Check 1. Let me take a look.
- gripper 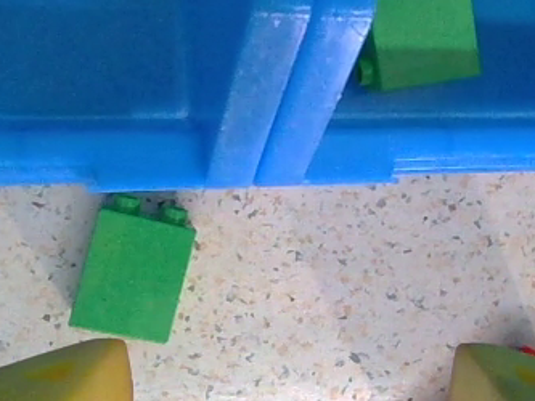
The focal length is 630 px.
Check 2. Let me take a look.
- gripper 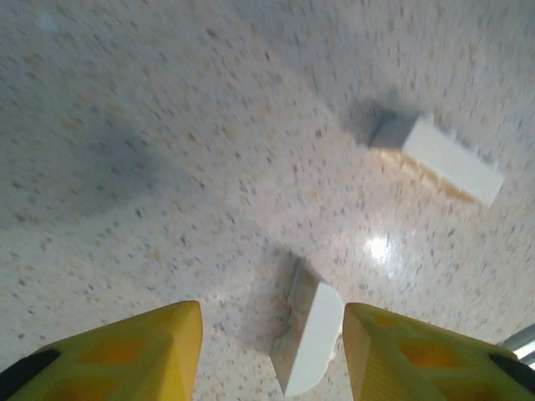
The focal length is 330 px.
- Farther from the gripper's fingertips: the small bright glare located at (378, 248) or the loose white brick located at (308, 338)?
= small bright glare
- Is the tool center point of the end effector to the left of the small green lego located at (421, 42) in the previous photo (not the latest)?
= Yes.
